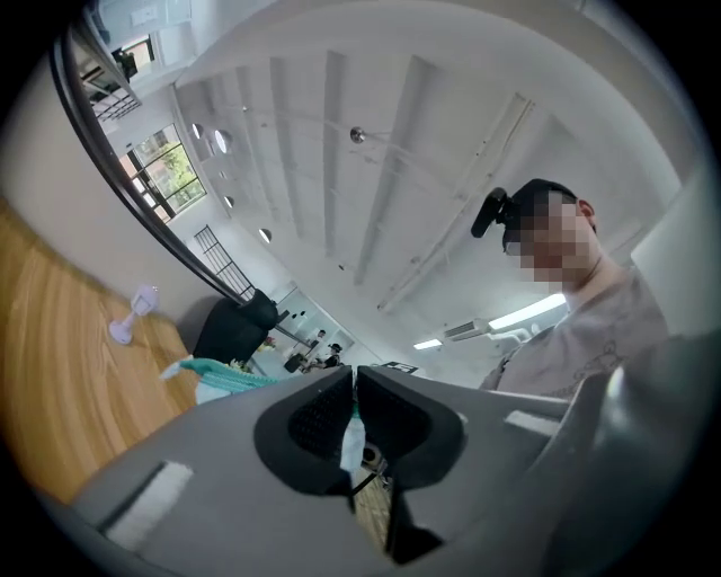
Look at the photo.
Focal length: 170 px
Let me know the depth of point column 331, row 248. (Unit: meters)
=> 5.83 meters
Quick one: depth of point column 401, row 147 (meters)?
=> 2.04 meters
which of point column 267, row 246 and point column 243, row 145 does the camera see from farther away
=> point column 267, row 246
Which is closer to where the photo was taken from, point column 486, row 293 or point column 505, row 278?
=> point column 505, row 278
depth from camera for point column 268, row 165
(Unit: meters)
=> 4.21 meters
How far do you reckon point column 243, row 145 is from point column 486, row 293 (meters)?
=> 7.50 meters
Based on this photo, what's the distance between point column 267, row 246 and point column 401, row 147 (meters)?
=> 5.62 meters
